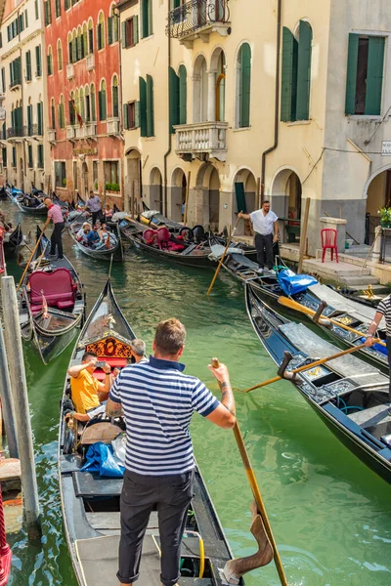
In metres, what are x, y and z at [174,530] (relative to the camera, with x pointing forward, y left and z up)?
(2.18, 0.07, -0.79)

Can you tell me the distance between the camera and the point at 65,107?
74.5ft

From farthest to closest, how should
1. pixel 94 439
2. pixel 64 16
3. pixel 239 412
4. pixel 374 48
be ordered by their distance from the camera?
pixel 64 16
pixel 374 48
pixel 239 412
pixel 94 439

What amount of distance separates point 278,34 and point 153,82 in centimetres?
559

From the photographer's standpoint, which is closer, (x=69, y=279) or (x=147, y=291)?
(x=69, y=279)

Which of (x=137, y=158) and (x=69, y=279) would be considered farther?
(x=137, y=158)

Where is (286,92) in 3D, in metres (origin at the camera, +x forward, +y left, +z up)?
(10.29, -1.43, 3.14)

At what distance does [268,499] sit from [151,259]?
887cm

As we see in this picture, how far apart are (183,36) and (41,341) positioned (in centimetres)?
914

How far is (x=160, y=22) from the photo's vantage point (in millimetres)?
14828

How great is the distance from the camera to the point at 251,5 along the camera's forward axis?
11.1 metres

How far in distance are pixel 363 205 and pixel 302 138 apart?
1.40 metres

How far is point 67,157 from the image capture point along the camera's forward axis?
23234 mm

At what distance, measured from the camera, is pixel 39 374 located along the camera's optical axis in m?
5.95

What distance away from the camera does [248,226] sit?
498 inches

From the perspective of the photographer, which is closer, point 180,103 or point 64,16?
point 180,103

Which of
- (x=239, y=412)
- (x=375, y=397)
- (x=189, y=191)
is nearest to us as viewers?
(x=375, y=397)

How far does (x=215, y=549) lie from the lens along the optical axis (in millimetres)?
2695

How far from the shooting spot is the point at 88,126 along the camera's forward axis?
798 inches

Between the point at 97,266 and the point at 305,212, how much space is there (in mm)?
4300

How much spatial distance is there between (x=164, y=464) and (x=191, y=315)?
6148 millimetres

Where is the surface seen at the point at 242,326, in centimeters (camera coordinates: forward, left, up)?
(761, -55, -39)

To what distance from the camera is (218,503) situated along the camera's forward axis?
12.4 feet
